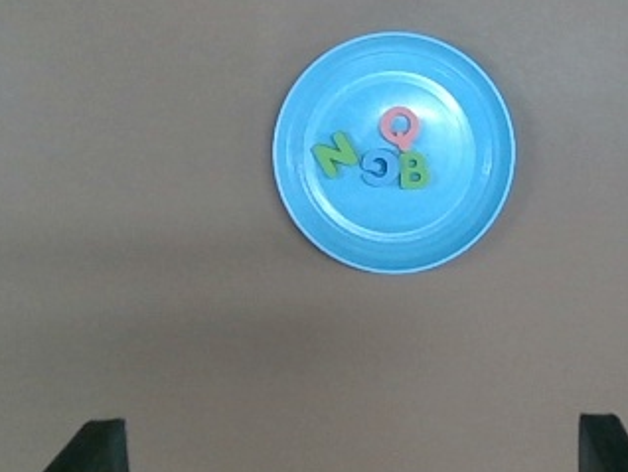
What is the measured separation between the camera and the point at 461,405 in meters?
0.67

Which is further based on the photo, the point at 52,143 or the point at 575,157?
the point at 52,143

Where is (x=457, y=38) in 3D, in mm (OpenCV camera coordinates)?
(120, -166, 621)

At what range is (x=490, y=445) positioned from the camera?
0.67 metres

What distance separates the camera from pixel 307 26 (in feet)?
2.08

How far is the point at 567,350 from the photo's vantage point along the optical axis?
64.8cm

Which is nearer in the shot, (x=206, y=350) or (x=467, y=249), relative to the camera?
(x=467, y=249)

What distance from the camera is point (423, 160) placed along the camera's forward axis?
631 millimetres

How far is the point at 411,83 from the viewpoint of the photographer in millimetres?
622

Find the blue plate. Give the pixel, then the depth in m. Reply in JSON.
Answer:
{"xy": [340, 218], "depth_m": 0.644}

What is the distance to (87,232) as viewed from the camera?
67.8 cm

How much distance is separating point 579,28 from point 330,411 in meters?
0.39

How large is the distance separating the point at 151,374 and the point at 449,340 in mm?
257

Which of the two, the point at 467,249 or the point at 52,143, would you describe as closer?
the point at 467,249

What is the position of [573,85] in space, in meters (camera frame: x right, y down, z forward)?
(0.219, -0.126, 0.616)

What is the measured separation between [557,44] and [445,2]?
101 mm

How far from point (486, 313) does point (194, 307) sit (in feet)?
0.82

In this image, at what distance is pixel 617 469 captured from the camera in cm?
12.4
